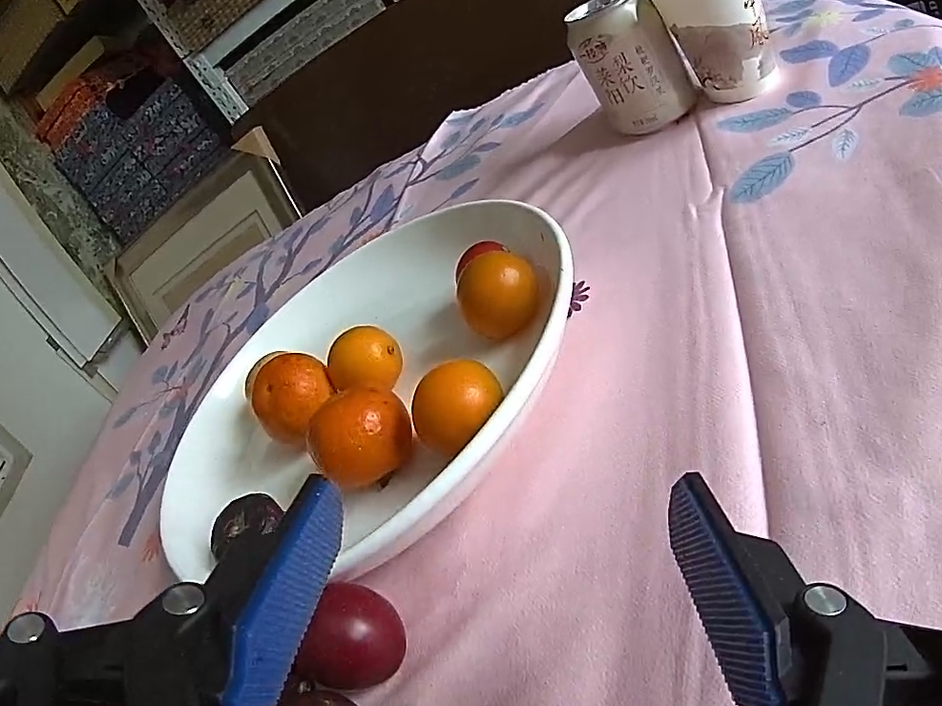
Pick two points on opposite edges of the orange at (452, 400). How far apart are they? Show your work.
Real size ≈ 3.6 cm
Edge pixels: (420, 441), (481, 365)
Size in pixels = √((481 - 420)² + (441 - 365)²) = 97 px
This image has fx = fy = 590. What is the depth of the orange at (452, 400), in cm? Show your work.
Distance = focal length · real size / size in pixels = 590 · 3.6 / 97 = 21.9 cm
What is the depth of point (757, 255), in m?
0.23
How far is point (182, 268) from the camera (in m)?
1.29
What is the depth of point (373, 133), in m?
1.16
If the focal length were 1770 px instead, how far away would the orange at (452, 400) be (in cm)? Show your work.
Distance = focal length · real size / size in pixels = 1770 · 3.6 / 97 = 65.7 cm
